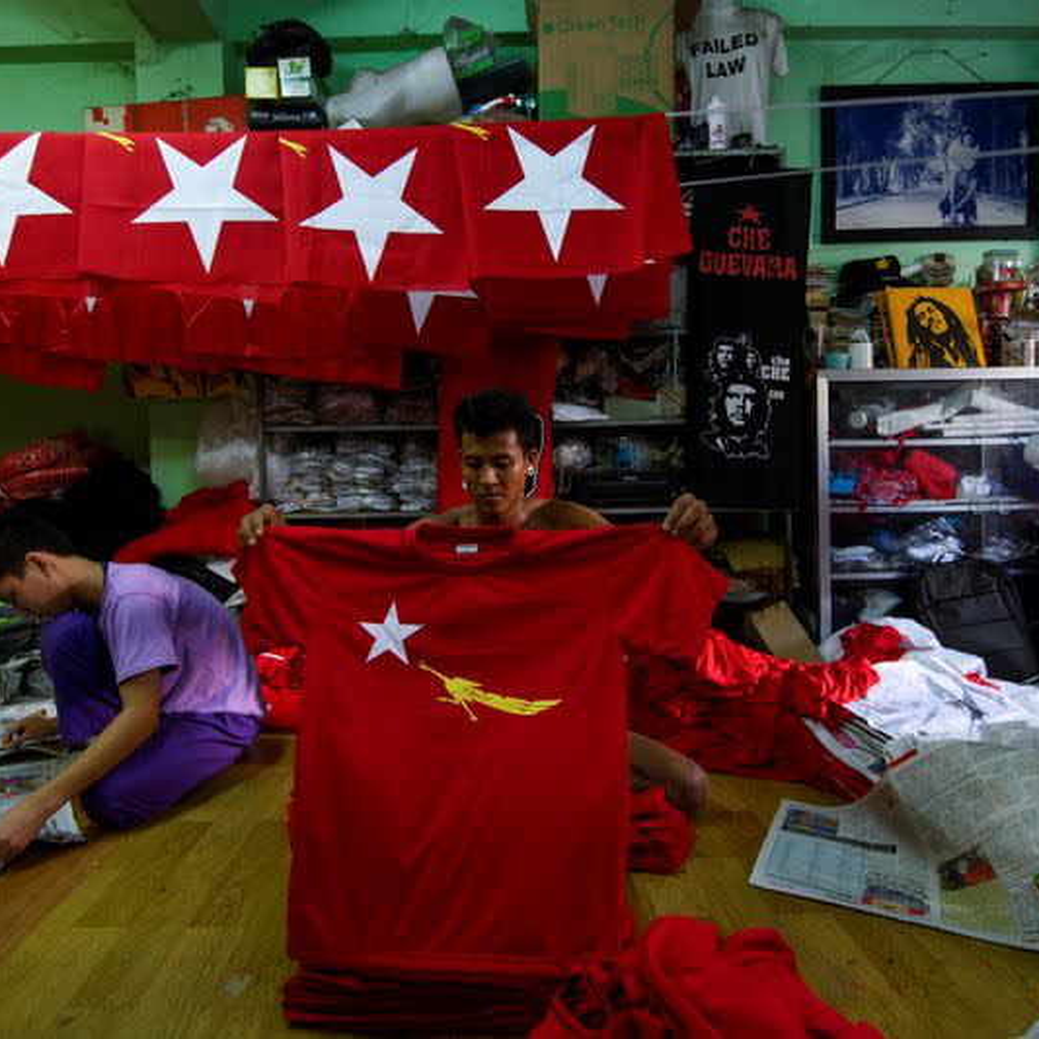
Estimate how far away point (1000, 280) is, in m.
3.389
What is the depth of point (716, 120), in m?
3.127
